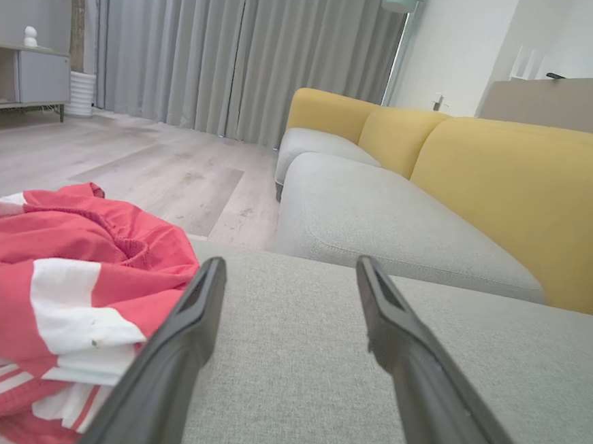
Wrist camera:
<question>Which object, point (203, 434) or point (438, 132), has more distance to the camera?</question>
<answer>Point (438, 132)</answer>
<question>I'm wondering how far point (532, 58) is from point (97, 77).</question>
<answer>~3.65 m</answer>
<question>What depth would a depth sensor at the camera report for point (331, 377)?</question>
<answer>~0.26 m</answer>
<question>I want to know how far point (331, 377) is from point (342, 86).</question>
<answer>~3.60 m</answer>
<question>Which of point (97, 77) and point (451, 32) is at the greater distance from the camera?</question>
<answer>Point (97, 77)</answer>
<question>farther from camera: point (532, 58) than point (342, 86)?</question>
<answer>Nope</answer>
